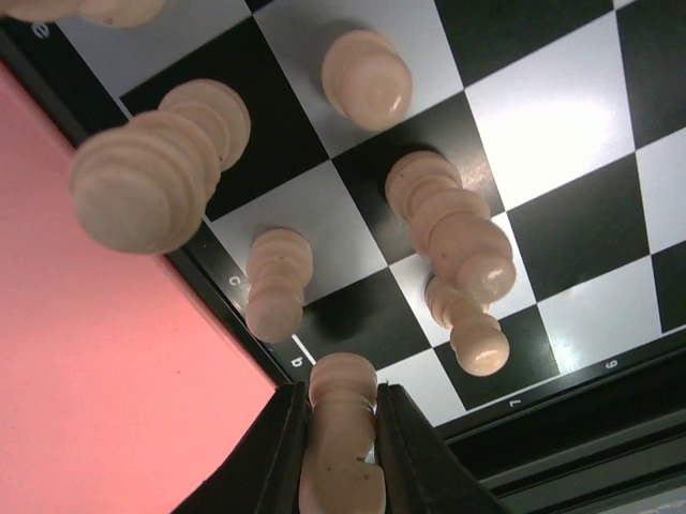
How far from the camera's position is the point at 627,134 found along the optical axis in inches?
3.71

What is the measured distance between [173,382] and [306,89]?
4.14 inches

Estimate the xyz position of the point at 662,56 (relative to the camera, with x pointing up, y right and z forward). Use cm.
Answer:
(4.2, 6.8, 8.7)

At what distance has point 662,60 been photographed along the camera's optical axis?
8.7cm

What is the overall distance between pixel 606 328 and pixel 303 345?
0.089 meters

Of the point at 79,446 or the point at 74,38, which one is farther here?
the point at 79,446

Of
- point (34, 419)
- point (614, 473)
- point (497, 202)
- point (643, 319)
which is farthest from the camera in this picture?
point (614, 473)

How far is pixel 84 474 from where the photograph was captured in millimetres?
159

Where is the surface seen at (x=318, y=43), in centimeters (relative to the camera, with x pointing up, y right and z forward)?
(4.2, -0.4, 8.1)

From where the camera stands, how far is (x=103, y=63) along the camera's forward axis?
0.081 meters

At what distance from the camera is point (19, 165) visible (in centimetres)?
10.1

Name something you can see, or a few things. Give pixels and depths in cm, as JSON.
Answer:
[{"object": "board", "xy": [557, 140], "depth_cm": 9.4}, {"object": "pink tray", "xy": [98, 375], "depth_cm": 13.6}]

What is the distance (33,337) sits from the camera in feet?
0.416

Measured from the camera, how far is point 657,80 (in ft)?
0.292

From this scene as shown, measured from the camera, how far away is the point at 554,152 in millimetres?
95

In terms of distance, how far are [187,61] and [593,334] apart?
0.424 feet

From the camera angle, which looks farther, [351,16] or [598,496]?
[598,496]

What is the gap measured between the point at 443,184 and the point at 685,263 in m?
0.081
